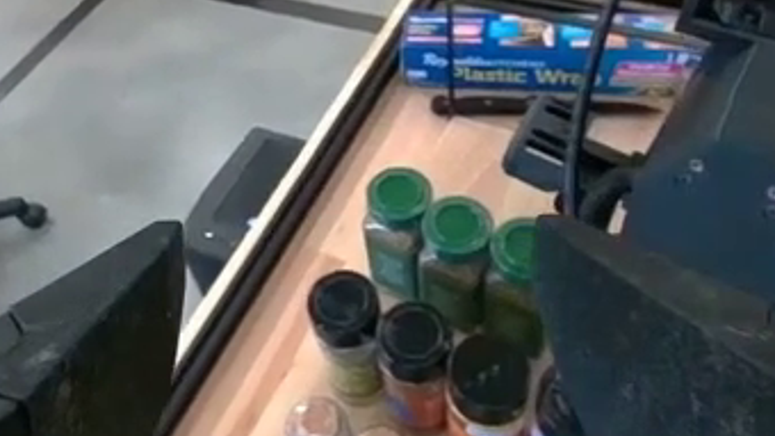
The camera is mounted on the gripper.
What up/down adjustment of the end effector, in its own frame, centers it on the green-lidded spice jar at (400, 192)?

down 6.1 inches

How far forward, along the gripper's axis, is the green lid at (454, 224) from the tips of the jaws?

roughly 12.6 inches

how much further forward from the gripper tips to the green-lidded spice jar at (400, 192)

roughly 13.5 inches

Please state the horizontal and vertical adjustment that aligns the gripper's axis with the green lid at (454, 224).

right 3.8 inches; down 6.5 inches

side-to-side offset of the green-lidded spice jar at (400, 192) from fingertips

right 2.5 inches

